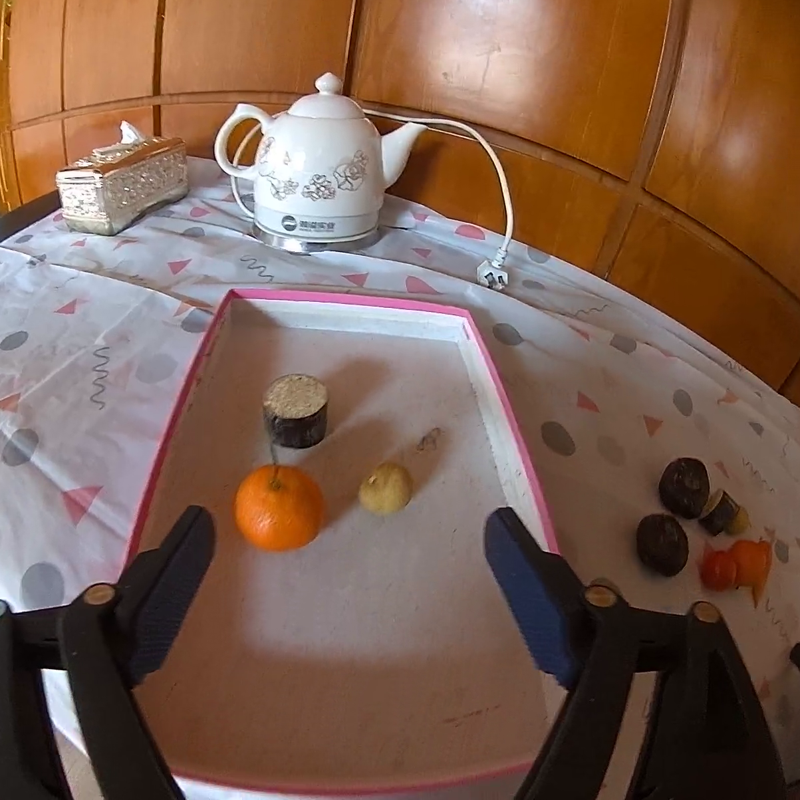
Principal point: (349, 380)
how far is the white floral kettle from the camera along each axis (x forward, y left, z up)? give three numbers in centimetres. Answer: (35.7, 3.2, 22.6)
